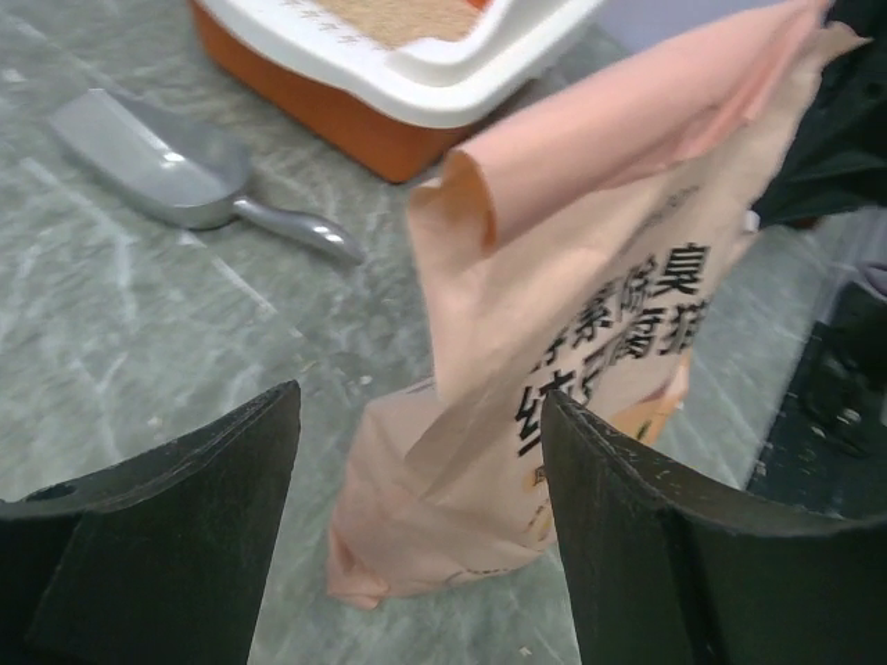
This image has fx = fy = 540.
A crop window starts centred on the image; to move it farther from the bag near (577, 234), should it slide left or right?
(A) right
(B) left
Answer:
(B)
Someone directly in front of the camera, looking back at it, wants to face the bag near (577, 234). Should they turn left or right?
(A) left
(B) right
Answer:
(A)
